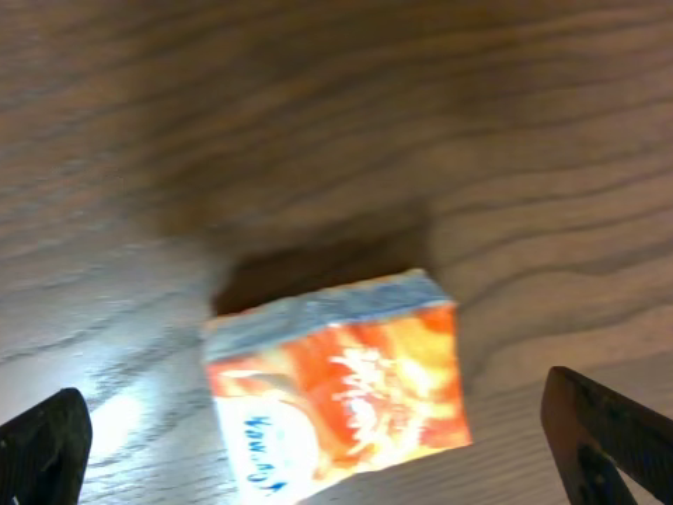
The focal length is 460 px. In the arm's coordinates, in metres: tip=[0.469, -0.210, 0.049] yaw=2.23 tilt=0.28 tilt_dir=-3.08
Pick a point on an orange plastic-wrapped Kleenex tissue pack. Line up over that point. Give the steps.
Orange plastic-wrapped Kleenex tissue pack: at (332, 372)
Where the gripper would land: (287, 365)
Error right in the picture ≈ 0.013 m
Error up in the picture ≈ -0.003 m
Picture right, in the arm's axes = (cos(yaw), sin(yaw)) = (cos(2.23), sin(2.23)) = (-0.612, 0.790)
Picture up, in the arm's axes = (-sin(yaw), cos(yaw)) = (-0.790, -0.612)
Move = error right * picture right + error up * picture up = 0.013 * (-0.612, 0.790) + (-0.003) * (-0.790, -0.612) = (-0.006, 0.012) m
New position = tip + move = (0.469, -0.210) + (-0.006, 0.012) = (0.463, -0.198) m
Distance to move = sqrt((-0.006)^2 + 0.012^2) = 0.013 m
Lined up before moving (within 0.02 m)? 0.013 < 0.02, so yes
